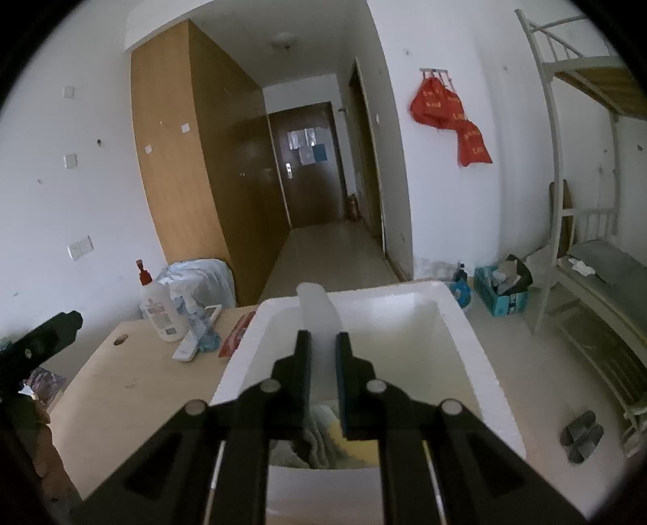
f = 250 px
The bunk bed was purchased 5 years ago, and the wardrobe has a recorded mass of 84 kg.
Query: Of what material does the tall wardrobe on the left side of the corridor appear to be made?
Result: The tall wardrobe appears to be made of wood or a wood-effect board.
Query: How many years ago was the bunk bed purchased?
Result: The bunk bed was purchased 5 years ago.
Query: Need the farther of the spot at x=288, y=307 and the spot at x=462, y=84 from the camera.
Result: The spot at x=462, y=84
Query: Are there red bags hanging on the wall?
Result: Yes, there are.
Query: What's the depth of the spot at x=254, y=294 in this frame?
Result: 2076 mm
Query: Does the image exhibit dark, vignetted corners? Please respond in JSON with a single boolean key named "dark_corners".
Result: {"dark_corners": true}
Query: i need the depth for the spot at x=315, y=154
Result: 3585 mm
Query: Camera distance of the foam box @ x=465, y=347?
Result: 136 mm
